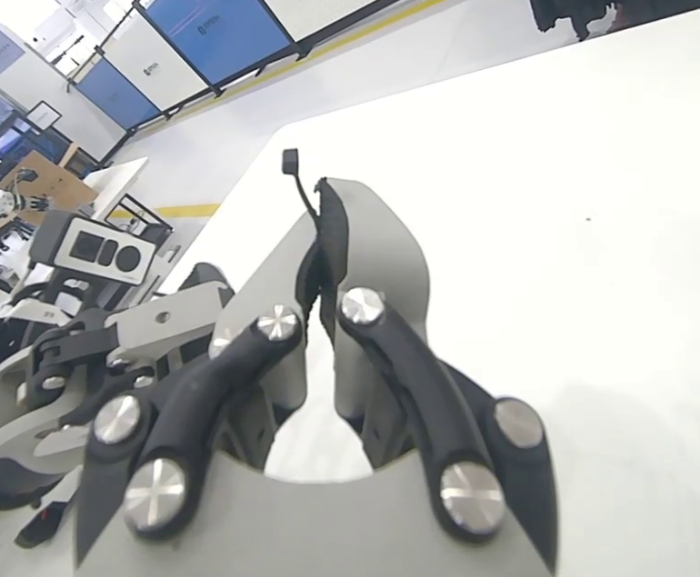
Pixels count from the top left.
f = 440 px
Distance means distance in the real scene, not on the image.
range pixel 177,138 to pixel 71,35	231.1 centimetres
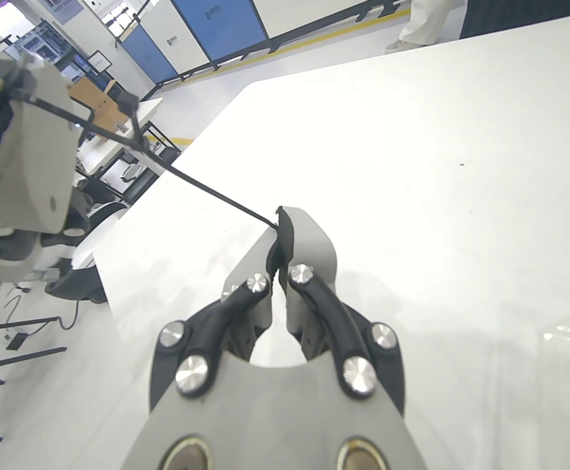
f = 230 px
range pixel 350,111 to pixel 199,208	28.3 centimetres
